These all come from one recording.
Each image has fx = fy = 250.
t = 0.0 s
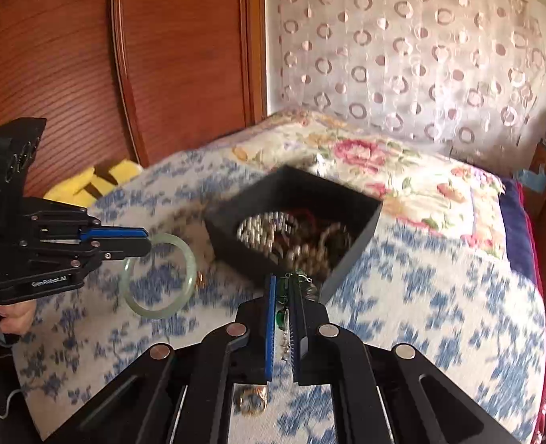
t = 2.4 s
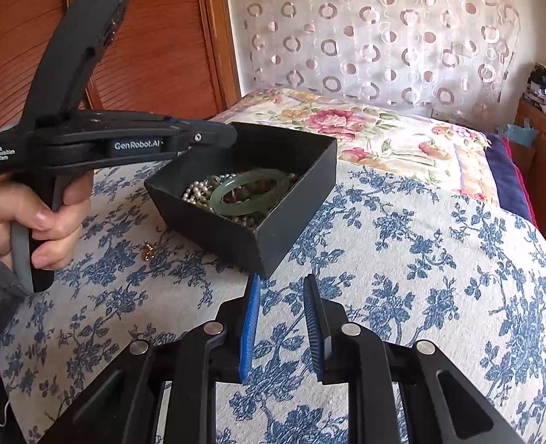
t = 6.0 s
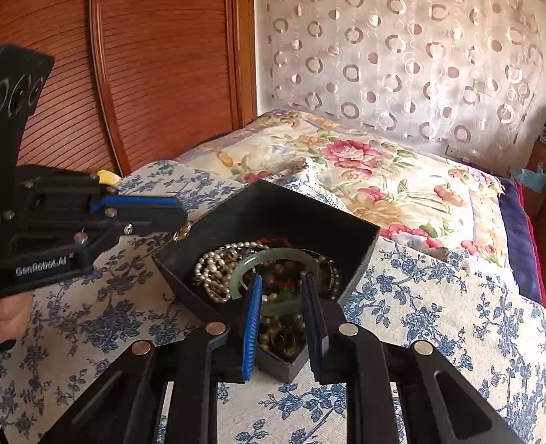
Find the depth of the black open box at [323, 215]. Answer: 20.5 cm from the camera.
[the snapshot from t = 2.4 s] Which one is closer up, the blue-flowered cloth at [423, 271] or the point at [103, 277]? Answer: The blue-flowered cloth at [423, 271] is in front.
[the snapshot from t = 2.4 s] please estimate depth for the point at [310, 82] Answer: Its depth is about 184.1 cm.
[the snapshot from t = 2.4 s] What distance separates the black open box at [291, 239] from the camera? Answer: Close to 19.0 cm.
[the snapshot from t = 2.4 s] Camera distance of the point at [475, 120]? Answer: 130.7 cm.
